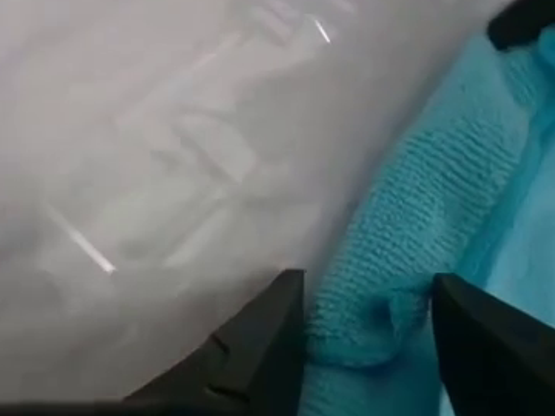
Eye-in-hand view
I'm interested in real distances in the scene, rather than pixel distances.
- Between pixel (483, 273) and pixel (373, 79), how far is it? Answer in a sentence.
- I get 5.9 cm.
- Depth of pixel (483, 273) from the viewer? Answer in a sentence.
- Its depth is about 13.1 cm.
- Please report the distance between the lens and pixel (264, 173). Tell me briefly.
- Maybe 10.8 cm.
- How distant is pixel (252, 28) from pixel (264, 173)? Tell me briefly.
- Close to 3.1 cm.
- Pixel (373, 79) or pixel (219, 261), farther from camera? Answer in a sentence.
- Pixel (373, 79) is further away.
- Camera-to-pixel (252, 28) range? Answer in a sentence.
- It's 10.7 cm away.
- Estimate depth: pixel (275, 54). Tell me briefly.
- 11.0 cm, roughly.
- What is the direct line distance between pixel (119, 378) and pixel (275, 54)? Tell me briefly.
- Estimated: 7.2 cm.
